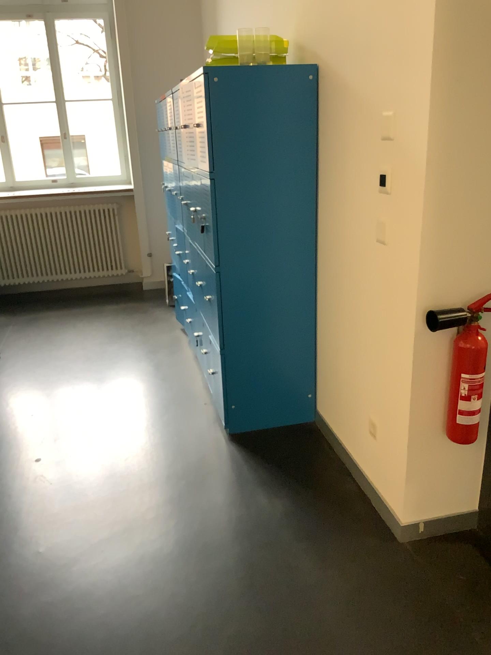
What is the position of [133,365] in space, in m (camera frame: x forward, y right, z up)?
(3.76, -0.76, -0.31)

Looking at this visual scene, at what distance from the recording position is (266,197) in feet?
8.21

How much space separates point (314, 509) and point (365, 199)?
1257 millimetres

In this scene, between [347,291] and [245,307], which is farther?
[245,307]

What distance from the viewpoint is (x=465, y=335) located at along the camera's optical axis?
6.00ft

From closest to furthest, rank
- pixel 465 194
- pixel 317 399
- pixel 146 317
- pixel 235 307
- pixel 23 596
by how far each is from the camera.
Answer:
pixel 465 194
pixel 23 596
pixel 235 307
pixel 317 399
pixel 146 317

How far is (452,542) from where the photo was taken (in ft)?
6.80

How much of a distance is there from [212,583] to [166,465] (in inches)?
30.7

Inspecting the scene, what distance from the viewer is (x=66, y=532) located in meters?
2.18

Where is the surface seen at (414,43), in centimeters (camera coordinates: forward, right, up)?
(159, 49, 80)

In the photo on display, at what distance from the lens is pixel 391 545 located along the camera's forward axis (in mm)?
2055

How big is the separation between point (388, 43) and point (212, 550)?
186 cm

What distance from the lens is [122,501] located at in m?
2.36

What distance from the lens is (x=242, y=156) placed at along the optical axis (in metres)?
2.42

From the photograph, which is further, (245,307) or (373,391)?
(245,307)

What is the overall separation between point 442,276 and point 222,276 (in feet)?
3.56

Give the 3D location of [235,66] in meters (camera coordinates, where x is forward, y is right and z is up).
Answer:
(2.35, -0.04, 1.08)

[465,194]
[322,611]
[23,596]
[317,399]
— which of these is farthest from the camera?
[317,399]

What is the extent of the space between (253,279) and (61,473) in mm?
1281

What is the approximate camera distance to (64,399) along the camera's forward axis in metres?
3.32

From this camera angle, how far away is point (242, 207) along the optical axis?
2.49 metres

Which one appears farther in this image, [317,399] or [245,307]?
[317,399]

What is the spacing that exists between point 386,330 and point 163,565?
1.18 metres
